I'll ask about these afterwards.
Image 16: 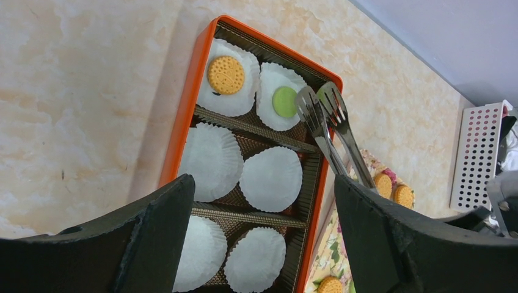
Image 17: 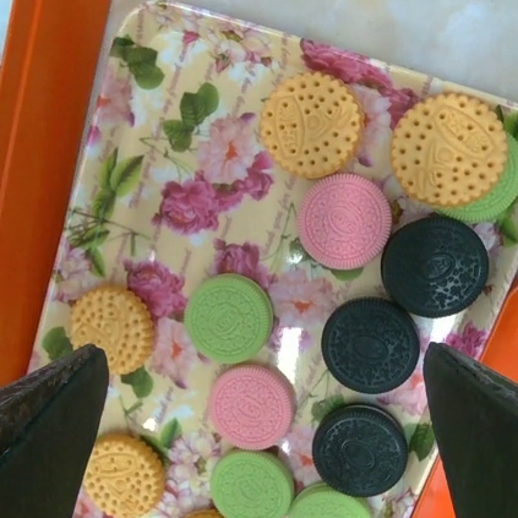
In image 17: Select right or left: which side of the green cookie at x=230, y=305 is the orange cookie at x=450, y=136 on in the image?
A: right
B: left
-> A
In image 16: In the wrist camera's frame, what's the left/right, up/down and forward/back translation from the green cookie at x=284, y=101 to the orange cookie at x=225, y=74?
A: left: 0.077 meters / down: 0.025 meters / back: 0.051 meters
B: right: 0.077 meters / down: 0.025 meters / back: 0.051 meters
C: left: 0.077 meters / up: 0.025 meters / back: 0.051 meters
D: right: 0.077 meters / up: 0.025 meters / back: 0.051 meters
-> C
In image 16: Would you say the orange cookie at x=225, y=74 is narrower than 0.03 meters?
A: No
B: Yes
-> A
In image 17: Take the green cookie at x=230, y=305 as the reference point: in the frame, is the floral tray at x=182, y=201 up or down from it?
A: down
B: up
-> B
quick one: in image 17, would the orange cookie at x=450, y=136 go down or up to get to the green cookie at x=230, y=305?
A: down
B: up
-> A
